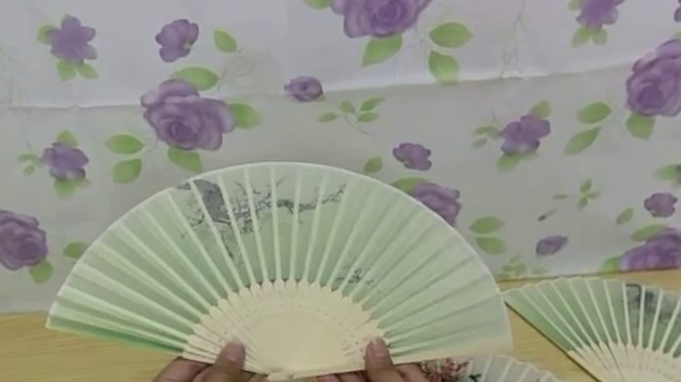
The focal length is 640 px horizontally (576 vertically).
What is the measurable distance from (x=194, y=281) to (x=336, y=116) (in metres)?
0.23

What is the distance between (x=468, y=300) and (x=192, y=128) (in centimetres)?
31.1

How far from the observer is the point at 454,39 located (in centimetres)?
58.9

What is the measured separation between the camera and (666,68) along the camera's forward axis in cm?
64.4

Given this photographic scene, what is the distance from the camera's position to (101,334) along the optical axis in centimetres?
46.7

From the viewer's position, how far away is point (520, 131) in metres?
0.65

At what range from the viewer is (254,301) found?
50.4 centimetres

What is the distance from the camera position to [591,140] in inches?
26.53

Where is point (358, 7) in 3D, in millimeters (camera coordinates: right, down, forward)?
(13, -169, 561)

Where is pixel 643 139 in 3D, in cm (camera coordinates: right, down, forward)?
(30.5, -5.5, 68.6)

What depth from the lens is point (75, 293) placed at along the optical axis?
0.46m

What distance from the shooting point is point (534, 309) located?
0.73 meters

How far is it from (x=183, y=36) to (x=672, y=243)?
1.992ft

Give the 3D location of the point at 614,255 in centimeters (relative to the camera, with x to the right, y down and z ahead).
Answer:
(32.1, 8.6, 77.4)

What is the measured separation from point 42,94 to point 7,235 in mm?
196

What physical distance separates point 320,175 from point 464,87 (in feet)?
0.61

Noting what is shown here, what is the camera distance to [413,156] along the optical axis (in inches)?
26.29
